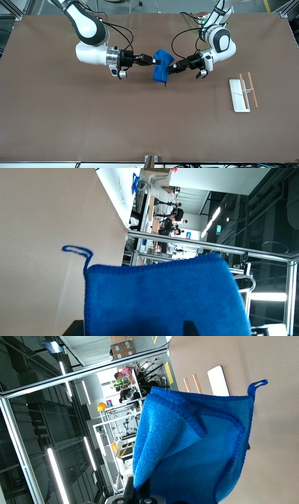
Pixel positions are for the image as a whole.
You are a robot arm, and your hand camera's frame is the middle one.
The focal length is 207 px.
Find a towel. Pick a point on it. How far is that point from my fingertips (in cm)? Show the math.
Where the fingertips would meet: at (133, 335), depth ~ 16.4 cm
Towel: at (161, 308), depth ~ 17.3 cm
Ahead = object depth - fingertip depth = 17.3 - 16.4 = 0.9 cm
Right of the fingertips ~ 2.3 cm
Down from the fingertips ~ -2.0 cm
Straight-line distance = sqrt(ahead**2 + right**2 + down**2) = sqrt(0.9**2 + 2.3**2 + (-2.0)**2) = 3.2 cm
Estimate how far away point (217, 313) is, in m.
0.178
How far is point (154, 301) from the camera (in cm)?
17.4
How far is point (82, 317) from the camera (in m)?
0.897
